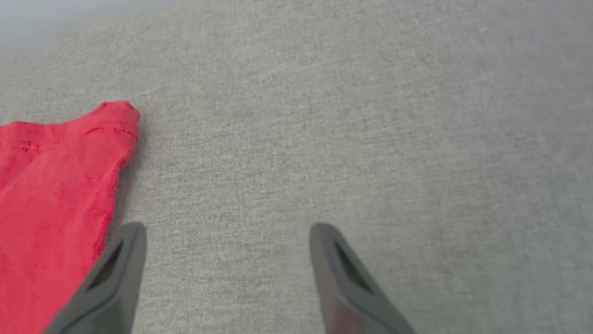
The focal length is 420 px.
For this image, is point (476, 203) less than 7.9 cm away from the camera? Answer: No
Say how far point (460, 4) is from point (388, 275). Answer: Best guess: 148 mm.
